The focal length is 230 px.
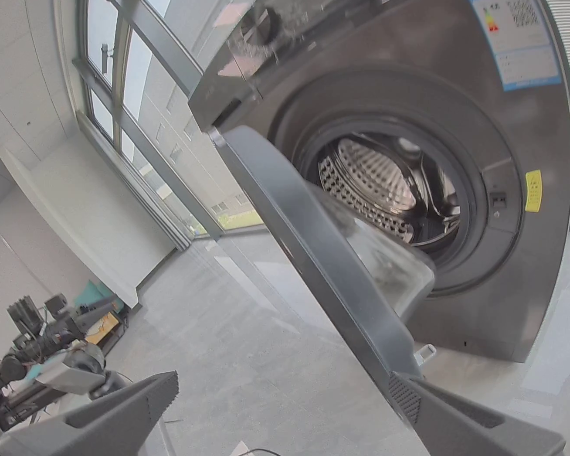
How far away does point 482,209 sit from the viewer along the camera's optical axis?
251 millimetres

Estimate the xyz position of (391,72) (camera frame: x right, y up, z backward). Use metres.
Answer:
(0.119, 0.178, -0.219)

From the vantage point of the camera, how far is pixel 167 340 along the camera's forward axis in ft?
4.696

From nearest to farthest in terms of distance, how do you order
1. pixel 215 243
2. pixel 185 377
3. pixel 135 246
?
1. pixel 185 377
2. pixel 215 243
3. pixel 135 246

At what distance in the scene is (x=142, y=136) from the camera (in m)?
2.216

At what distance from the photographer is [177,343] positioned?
1315 millimetres

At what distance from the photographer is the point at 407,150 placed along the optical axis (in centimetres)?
53.6

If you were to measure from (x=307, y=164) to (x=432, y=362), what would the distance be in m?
0.598

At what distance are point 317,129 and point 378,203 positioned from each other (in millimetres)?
410

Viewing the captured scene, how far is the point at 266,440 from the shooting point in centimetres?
51.9

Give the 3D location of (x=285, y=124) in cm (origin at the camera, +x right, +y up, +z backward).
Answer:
(0.1, 17.1, -36.2)

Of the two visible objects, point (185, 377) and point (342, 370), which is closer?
point (342, 370)

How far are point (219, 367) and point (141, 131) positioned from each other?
8.340 ft

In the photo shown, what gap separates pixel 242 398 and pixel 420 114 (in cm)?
96.9

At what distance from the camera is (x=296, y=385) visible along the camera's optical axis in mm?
650

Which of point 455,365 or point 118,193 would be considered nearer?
point 455,365

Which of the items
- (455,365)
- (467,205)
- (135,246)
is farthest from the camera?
(135,246)

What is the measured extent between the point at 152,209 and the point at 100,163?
1165mm

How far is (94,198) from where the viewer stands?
280.7 cm

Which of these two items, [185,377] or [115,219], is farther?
[115,219]

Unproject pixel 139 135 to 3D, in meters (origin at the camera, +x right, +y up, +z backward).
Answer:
(-1.604, 1.078, -2.202)

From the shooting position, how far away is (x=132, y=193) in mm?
3169

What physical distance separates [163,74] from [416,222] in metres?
1.916
